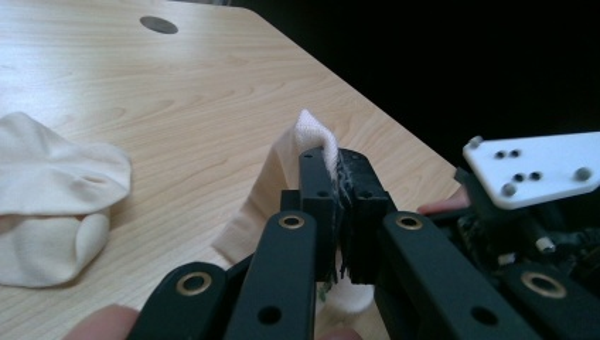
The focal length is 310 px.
Operator: Of the spot at pixel (157, 245) and the fabric at (316, 133), which sits deeper in the scene?
Robot: the spot at pixel (157, 245)
Operator: Distance from the spot at pixel (21, 138) to the spot at pixel (82, 267)?
Robot: approx. 98 mm
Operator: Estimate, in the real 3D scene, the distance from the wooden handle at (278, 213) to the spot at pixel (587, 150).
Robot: wooden handle not visible
